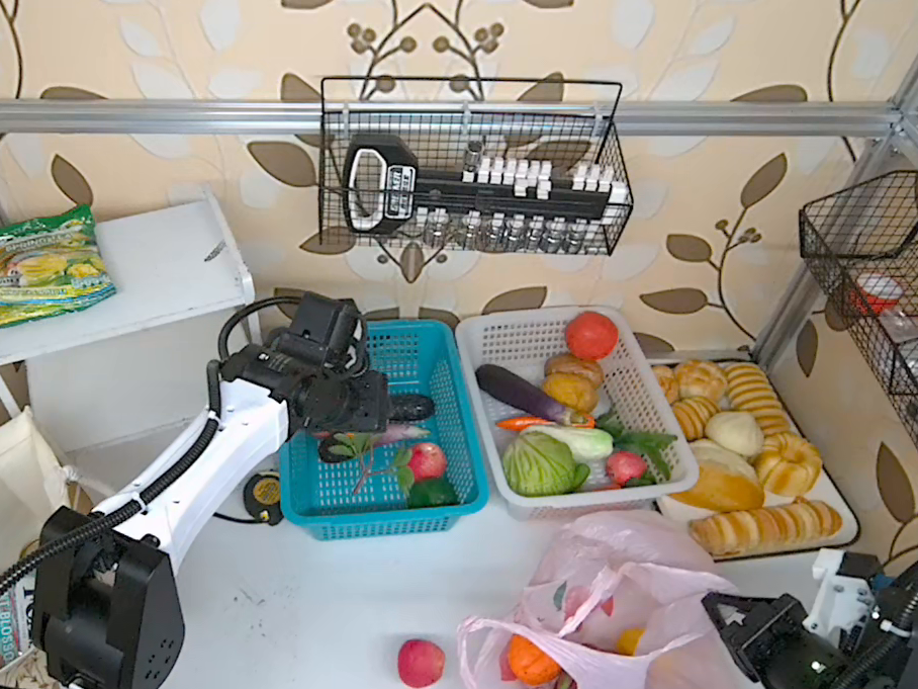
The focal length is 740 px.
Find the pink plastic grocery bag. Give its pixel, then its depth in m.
(613, 663), 0.694 m
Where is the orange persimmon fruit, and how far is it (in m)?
(532, 670), 0.835 m
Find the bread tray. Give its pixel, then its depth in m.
(762, 487), 1.033 m
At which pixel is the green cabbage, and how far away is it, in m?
(532, 465), 0.977 m
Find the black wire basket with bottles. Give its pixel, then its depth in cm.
(412, 166), 83.1 cm
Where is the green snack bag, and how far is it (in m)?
(42, 266), 0.809 m
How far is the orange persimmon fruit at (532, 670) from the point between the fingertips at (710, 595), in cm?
21.2
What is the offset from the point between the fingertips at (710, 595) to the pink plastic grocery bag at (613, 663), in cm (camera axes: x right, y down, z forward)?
-10.8, 5.5, -3.8
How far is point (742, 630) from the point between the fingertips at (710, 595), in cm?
10.6
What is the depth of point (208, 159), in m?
0.996
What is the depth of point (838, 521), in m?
0.996
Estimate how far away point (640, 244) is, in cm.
109.2
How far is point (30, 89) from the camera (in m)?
0.923
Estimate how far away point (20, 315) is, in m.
0.784
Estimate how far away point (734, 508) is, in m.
1.008
